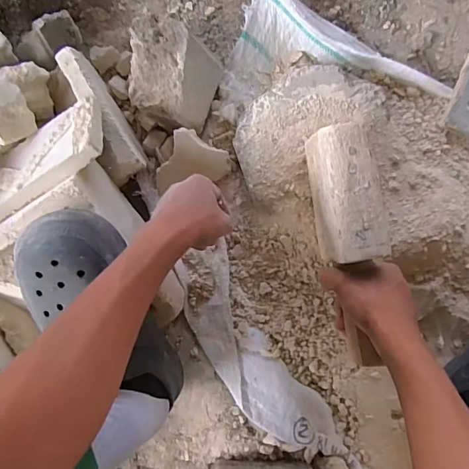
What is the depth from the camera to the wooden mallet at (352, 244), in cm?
44.6
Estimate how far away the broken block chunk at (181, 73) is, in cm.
57.2
